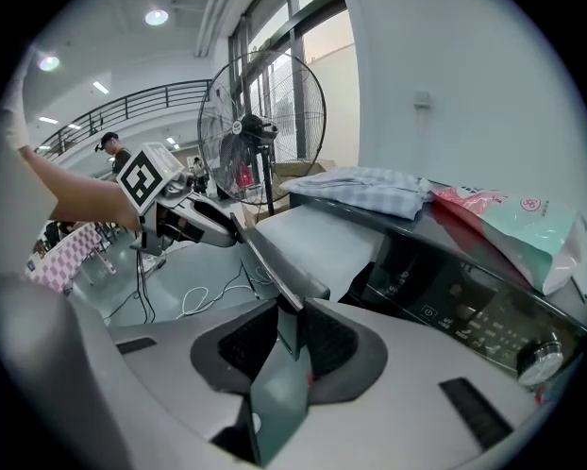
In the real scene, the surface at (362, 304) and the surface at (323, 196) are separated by 18.3 cm, point to point.
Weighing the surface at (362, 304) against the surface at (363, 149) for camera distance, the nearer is the surface at (362, 304).
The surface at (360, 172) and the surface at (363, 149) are 71.2 cm apart.
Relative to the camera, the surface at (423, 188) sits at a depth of 16.1 cm.
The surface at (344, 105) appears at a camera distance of 98.5 cm.
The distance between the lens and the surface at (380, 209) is 15.7 cm.
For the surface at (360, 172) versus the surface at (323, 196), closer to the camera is the surface at (323, 196).
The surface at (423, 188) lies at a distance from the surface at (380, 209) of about 9.1 cm.
